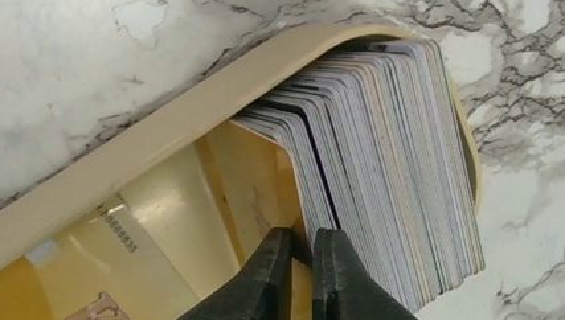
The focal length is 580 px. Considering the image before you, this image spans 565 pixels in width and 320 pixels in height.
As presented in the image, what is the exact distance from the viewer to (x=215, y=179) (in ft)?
0.649

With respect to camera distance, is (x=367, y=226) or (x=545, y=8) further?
(x=545, y=8)

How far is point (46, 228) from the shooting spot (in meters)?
0.148

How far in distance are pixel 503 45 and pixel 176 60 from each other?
0.492 ft

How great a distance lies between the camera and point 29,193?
0.177m

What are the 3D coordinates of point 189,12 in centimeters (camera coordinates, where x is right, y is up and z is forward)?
(-2.9, 4.8, 18.9)

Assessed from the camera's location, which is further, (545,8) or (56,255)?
(545,8)

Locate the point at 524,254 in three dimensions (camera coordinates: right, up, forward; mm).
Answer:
(130, -51, 297)

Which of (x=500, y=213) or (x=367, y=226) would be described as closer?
(x=367, y=226)

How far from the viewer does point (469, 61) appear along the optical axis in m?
0.247

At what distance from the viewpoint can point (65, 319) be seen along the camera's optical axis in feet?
0.622

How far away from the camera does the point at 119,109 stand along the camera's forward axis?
0.187m

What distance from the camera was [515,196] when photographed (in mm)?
283

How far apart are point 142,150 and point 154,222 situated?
0.042 m

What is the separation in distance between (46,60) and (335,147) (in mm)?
89

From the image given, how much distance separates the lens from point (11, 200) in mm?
179

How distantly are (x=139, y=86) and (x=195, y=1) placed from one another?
0.033 meters

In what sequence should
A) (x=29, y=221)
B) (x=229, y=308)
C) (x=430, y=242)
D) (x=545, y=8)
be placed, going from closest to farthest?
1. (x=229, y=308)
2. (x=29, y=221)
3. (x=430, y=242)
4. (x=545, y=8)

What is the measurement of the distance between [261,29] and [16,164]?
0.089m

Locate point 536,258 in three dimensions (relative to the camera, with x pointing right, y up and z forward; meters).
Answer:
(0.140, -0.054, 0.303)

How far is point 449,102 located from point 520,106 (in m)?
0.117

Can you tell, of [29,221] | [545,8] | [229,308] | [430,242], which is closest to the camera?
[229,308]

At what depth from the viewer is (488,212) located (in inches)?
10.89
